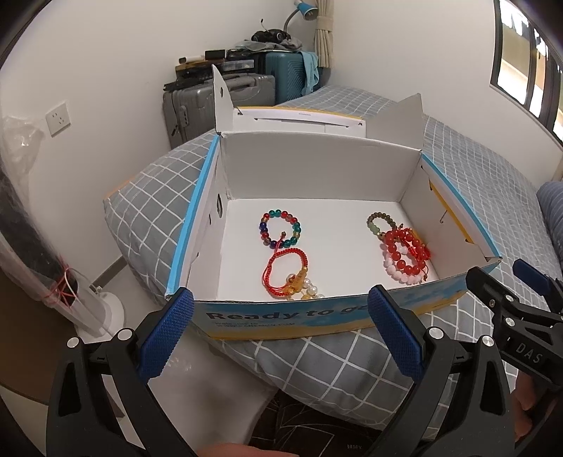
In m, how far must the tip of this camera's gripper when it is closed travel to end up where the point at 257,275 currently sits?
0.14

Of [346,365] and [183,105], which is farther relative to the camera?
[183,105]

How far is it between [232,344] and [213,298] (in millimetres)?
60

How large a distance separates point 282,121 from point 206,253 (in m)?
0.40

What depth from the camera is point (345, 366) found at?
197mm

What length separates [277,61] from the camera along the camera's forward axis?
2.526ft

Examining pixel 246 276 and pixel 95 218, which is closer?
pixel 246 276

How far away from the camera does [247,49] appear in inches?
28.49

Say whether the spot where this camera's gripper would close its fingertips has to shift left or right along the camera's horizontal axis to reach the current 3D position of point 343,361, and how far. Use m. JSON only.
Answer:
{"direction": "right", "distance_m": 0.070}

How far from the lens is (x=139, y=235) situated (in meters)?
0.31

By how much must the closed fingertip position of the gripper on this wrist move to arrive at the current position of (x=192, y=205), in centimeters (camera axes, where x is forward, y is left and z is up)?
(4.1, 7.4, 5.7)

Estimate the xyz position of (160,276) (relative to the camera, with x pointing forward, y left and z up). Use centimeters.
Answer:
(28.4, 17.9, -6.8)

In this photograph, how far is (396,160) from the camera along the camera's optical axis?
310 mm

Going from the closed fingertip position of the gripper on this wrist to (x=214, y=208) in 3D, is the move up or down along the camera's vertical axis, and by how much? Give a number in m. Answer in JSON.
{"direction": "up", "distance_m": 0.062}

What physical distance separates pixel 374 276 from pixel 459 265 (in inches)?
5.27

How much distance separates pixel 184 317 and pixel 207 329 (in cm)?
8.6

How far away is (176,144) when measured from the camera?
0.78m

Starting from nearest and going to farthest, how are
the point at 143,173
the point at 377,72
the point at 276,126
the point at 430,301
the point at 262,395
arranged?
the point at 430,301 → the point at 143,173 → the point at 276,126 → the point at 262,395 → the point at 377,72

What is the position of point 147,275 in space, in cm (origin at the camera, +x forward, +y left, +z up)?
(31.1, 22.4, -7.5)

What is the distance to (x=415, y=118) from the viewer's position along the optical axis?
30.3cm

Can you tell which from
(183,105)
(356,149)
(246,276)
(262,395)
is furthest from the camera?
(183,105)

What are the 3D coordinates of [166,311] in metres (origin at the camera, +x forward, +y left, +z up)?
(0.083, 0.051, -0.036)

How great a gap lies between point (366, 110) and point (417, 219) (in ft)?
2.64

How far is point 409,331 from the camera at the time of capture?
0.07m

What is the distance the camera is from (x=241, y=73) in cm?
73.7

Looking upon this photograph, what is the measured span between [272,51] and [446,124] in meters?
1.01

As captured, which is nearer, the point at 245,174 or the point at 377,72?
the point at 245,174
